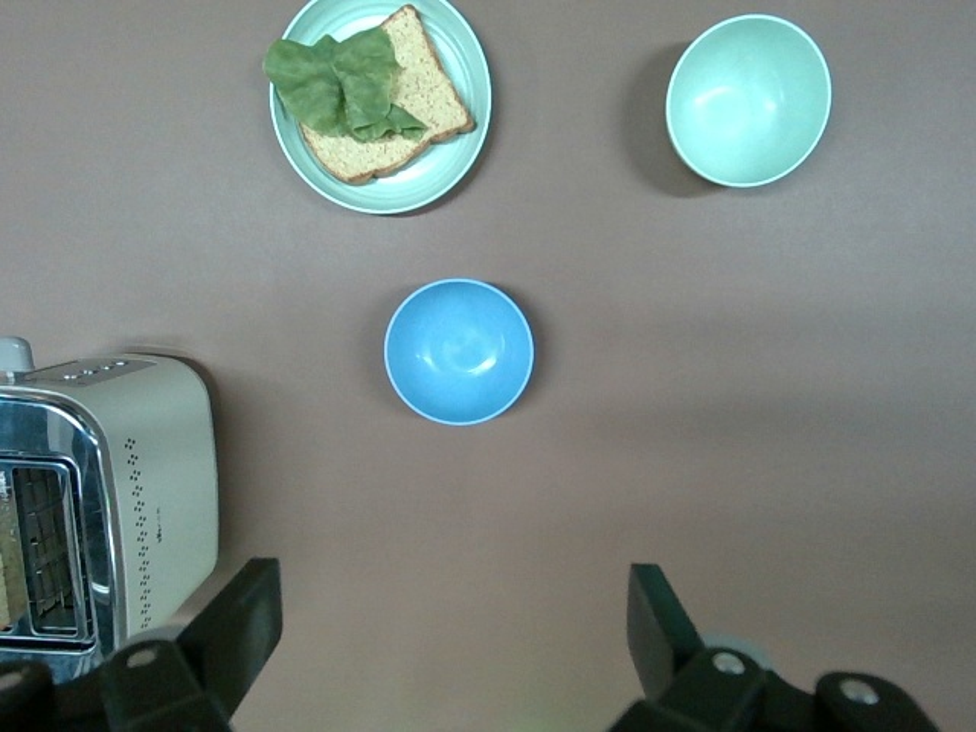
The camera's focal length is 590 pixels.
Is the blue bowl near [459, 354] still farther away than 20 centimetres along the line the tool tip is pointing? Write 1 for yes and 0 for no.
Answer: 1
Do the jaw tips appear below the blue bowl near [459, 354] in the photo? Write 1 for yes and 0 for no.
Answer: 1
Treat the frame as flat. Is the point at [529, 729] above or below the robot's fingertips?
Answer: below
